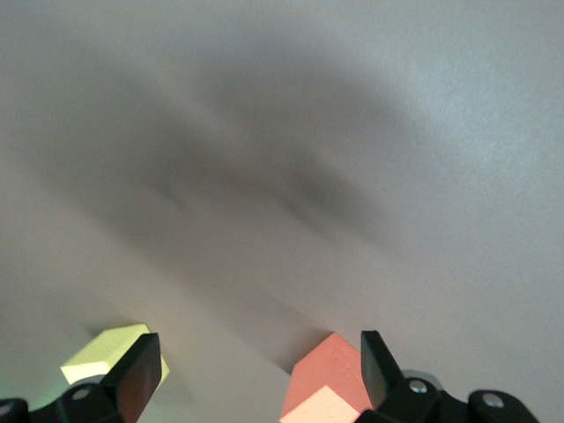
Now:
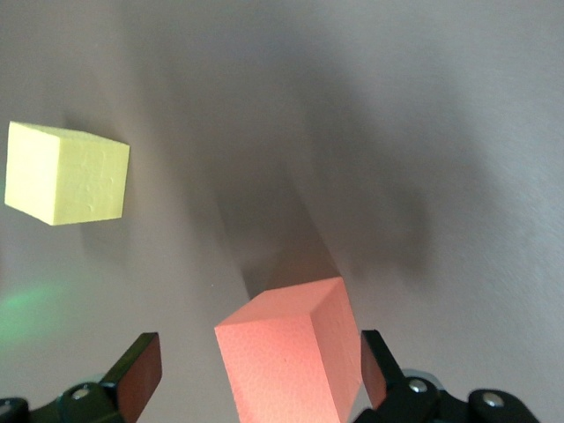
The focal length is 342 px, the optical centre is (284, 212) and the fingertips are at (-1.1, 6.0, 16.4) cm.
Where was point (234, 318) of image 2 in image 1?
[288, 404]
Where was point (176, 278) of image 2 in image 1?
[233, 388]
